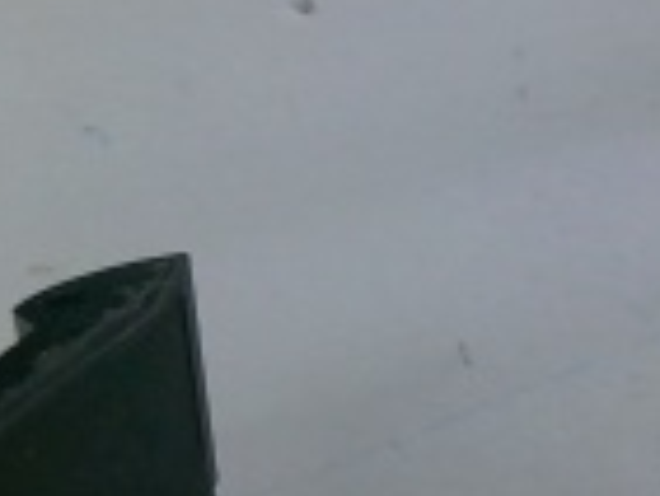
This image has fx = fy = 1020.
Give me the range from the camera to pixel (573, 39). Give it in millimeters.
About 253 mm.
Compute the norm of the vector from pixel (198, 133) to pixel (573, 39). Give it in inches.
About 3.7 in.
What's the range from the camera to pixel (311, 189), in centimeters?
About 23.4 cm.
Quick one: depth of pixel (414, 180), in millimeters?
About 234 mm.
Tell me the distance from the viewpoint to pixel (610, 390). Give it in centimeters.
About 20.4 cm.
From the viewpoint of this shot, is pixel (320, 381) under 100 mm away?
No.
